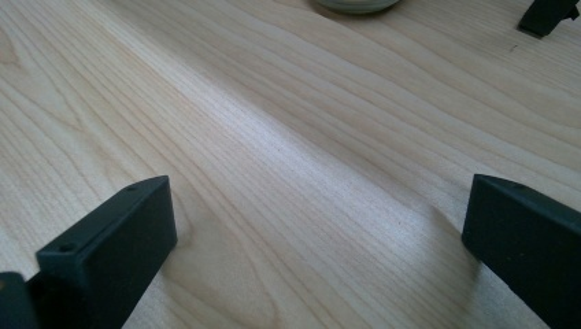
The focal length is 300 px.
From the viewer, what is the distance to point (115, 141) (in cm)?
12.7

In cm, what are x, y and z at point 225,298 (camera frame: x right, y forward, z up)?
(-2.2, 10.0, -4.5)

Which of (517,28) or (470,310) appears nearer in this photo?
(470,310)

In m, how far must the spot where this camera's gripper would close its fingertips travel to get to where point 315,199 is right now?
0.008

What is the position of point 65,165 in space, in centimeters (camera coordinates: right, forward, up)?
(-9.3, 12.2, 0.0)

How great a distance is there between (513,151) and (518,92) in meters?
0.035

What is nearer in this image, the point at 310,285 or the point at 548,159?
the point at 310,285

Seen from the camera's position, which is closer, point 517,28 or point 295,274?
point 295,274

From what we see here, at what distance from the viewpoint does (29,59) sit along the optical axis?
14.8 cm

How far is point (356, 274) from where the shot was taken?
103mm

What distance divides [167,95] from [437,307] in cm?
13.9

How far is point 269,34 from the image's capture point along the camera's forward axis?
0.518 feet

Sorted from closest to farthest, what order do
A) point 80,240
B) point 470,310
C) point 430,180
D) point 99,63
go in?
1. point 80,240
2. point 470,310
3. point 430,180
4. point 99,63

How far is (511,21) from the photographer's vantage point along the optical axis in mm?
163

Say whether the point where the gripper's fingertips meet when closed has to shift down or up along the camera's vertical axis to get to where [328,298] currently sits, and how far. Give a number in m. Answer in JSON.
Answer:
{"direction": "down", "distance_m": 0.039}

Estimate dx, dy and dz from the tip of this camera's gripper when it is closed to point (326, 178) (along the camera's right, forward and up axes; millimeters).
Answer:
(6, 7, 1)

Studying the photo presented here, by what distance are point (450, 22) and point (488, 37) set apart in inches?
0.84

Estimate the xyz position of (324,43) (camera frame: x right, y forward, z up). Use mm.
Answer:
(18, 155, 63)

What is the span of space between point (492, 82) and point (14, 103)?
0.738 feet

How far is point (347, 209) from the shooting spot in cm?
11.4

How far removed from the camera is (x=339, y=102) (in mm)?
138

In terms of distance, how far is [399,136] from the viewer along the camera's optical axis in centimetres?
12.9

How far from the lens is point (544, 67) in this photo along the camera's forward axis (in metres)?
0.148

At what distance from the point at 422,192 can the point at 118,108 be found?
137mm

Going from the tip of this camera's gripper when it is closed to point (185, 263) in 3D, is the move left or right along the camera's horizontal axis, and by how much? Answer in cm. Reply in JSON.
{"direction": "left", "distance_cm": 4.6}

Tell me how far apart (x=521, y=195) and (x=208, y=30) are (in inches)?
6.07

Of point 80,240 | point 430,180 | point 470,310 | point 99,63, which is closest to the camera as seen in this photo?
point 80,240
